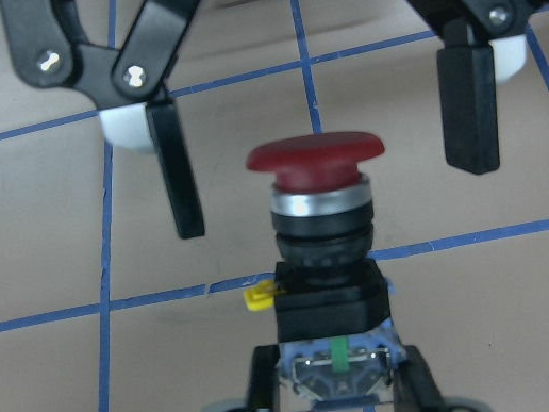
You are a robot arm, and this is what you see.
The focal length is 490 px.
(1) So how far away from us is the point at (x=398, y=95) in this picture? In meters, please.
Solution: 0.517 m.
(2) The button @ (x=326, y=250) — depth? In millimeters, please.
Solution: 130 mm.
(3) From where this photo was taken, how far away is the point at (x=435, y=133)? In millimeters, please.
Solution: 491 mm.
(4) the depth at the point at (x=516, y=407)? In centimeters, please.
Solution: 38.8 cm.
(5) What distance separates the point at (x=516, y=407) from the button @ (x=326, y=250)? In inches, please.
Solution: 13.7 in.
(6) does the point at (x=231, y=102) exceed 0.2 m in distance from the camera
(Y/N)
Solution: Y.
